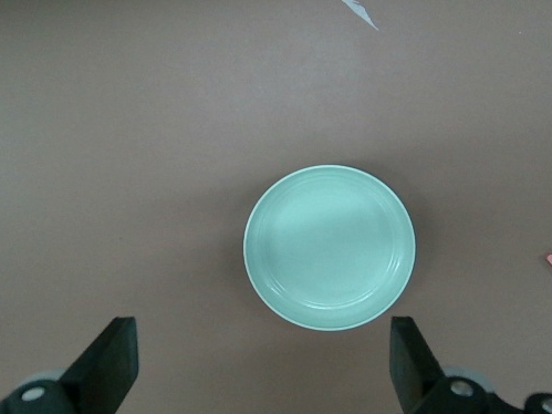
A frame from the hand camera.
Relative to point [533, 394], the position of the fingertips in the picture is higher.
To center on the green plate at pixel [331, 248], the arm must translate right.
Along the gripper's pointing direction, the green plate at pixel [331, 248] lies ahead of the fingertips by 35 centimeters.
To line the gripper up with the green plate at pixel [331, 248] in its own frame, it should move 6 centimeters right and 7 centimeters down.
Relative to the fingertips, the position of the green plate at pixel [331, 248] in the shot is higher.
